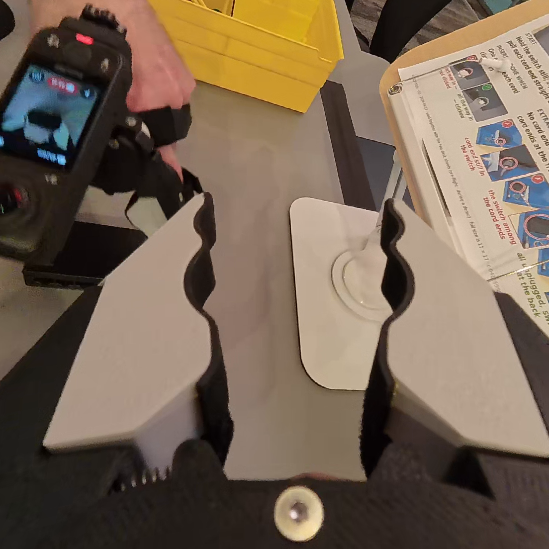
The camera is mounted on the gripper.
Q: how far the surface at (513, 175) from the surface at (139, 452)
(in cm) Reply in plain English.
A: Measured point to point, the surface at (513, 175) and the surface at (139, 452) are 29 centimeters apart.
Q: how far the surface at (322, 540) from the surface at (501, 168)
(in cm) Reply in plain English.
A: Measured point to point, the surface at (322, 540) and the surface at (501, 168) are 29 centimeters apart.
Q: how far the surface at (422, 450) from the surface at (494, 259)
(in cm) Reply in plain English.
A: Measured point to point, the surface at (422, 450) and the surface at (494, 259) are 21 centimeters apart.
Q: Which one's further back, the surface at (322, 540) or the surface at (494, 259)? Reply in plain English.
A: When the surface at (322, 540) and the surface at (494, 259) are compared by camera distance, the farther is the surface at (494, 259).
